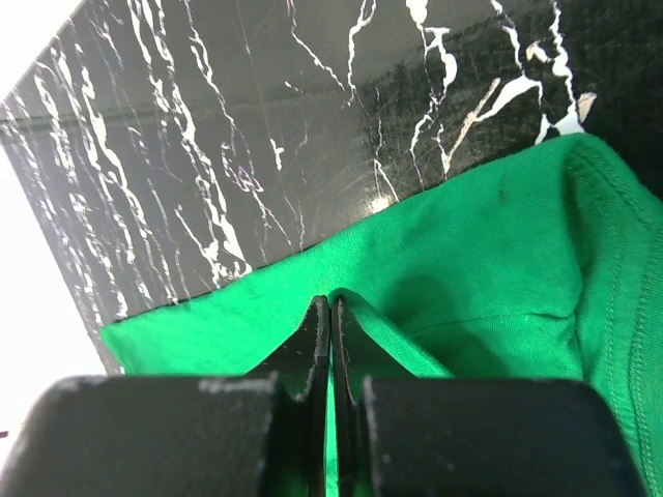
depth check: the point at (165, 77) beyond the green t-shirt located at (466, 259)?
yes
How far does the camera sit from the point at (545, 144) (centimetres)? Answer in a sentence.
The camera is separated from the point at (545, 144) by 12.7 cm.
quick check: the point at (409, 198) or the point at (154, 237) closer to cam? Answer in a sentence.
Comparing how far the point at (409, 198) and the point at (154, 237) are from the camera, the nearer is the point at (409, 198).
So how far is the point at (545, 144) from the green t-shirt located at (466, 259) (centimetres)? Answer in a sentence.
The actual distance between the point at (545, 144) and the green t-shirt located at (466, 259) is close to 5.1 cm.
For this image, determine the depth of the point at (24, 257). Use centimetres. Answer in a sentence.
The point at (24, 257) lies at roughly 63.8 cm from the camera.
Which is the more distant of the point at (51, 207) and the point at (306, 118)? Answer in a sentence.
Of the point at (51, 207) and the point at (306, 118), the more remote from the camera is the point at (51, 207).
